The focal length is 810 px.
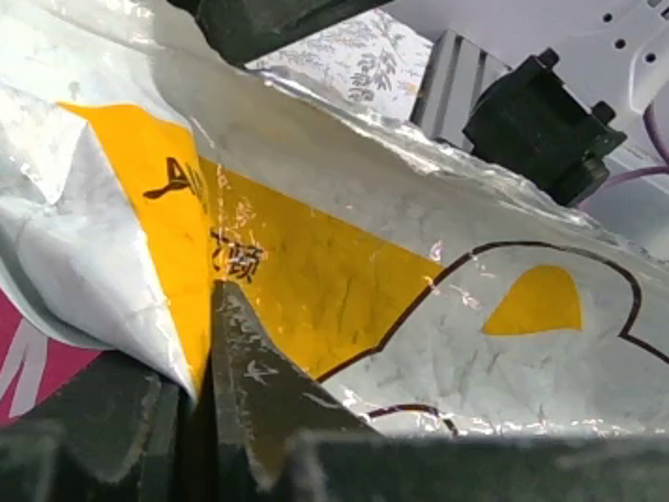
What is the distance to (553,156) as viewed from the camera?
514mm

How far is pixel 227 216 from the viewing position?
6.23 inches

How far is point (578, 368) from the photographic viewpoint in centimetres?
19.2

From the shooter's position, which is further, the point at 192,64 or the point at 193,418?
the point at 192,64

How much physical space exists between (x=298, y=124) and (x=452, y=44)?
713 mm

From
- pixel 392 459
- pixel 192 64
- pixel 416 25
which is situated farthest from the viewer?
pixel 416 25

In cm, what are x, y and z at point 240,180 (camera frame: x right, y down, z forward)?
(-1.9, -1.4, 15.9)

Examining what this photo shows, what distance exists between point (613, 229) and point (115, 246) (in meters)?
0.71

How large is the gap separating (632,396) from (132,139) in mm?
133

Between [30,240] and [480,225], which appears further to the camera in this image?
[480,225]

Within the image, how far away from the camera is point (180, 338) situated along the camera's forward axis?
0.10m

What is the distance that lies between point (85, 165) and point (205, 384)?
0.03 metres

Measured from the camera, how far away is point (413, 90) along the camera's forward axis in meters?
0.74

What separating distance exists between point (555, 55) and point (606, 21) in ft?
0.11

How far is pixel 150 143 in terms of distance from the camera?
0.12 meters

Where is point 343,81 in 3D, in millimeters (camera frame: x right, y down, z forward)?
(6, -146, 691)

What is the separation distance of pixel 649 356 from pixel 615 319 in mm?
13

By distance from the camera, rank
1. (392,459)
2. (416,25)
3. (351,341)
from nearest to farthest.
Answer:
(392,459) < (351,341) < (416,25)

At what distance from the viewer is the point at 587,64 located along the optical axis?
0.50 meters

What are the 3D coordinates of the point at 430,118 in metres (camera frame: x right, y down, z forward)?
(0.080, -0.116, 0.716)

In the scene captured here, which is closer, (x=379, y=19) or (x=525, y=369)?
(x=525, y=369)

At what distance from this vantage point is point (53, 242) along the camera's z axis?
0.319ft

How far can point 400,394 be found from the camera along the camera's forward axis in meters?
0.18
